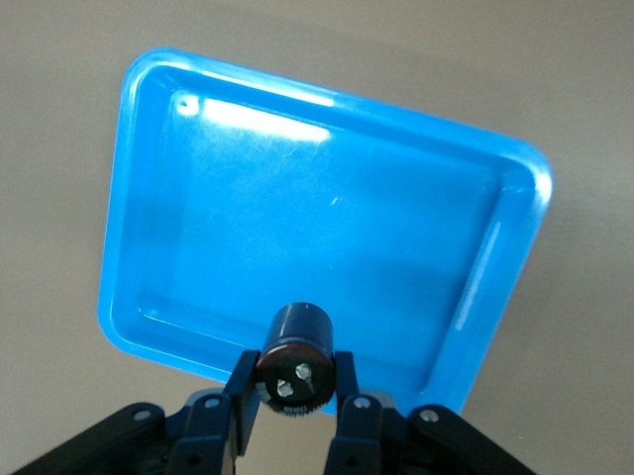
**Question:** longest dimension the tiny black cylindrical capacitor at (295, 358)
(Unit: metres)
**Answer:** 0.052 metres

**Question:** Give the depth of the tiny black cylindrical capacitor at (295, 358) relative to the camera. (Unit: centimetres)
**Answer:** 14.5 centimetres

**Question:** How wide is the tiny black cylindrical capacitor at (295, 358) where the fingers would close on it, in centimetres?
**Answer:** 2.8 centimetres

